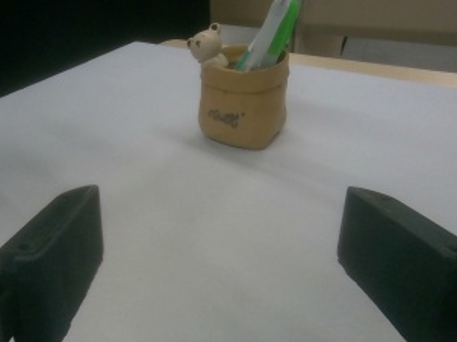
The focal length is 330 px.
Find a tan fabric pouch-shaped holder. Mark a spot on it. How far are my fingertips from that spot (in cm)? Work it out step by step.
Where the fingertips would meet: pixel (216, 201), depth ≈ 11.2 cm
Tan fabric pouch-shaped holder: pixel (242, 100), depth ≈ 27.9 cm
Ahead = object depth − fingertip depth = 27.9 − 11.2 = 16.7 cm
Right of the fingertips ≈ 3.6 cm
Down from the fingertips ≈ -7.5 cm
Distance = √(ahead² + right² + down²) = √(16.7² + 3.6² + (-7.5)²) = 18.7 cm
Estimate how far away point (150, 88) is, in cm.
45.8
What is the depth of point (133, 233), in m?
0.244
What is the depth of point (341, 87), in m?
0.391
